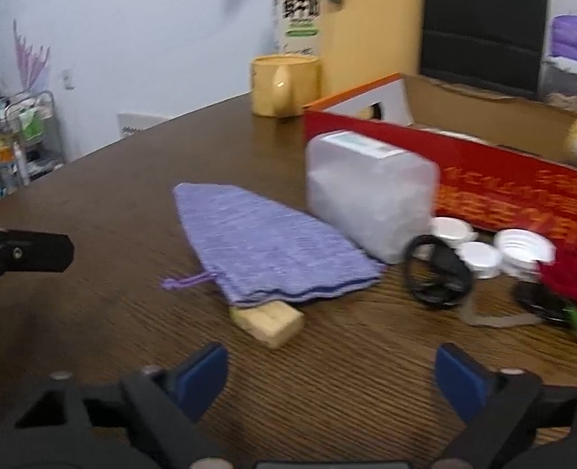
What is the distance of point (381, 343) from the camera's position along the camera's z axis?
0.20 metres

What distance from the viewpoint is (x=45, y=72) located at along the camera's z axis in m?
1.52

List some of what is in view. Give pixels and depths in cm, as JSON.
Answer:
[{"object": "red box", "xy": [515, 207], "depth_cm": 24.8}, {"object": "wooden block", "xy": [270, 323], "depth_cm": 19.5}]

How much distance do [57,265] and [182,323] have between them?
7.5 cm

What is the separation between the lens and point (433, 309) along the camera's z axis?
0.21 m

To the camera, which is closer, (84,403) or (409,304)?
(84,403)

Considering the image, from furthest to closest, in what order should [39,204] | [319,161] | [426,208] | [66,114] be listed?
[66,114], [39,204], [319,161], [426,208]

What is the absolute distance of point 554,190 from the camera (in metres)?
0.23

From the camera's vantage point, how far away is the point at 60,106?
1.53 m

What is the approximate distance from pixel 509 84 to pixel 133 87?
1.09 m

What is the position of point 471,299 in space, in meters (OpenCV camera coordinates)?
(0.101, 0.036, 0.210)

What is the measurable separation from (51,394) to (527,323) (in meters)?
0.22

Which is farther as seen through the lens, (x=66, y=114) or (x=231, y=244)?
(x=66, y=114)

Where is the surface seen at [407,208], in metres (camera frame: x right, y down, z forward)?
(0.070, -0.016, 0.235)

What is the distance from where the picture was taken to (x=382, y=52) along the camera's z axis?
0.48 meters

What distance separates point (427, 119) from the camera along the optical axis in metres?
0.47

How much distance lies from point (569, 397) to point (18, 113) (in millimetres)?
1836

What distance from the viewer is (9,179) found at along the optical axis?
1614 mm
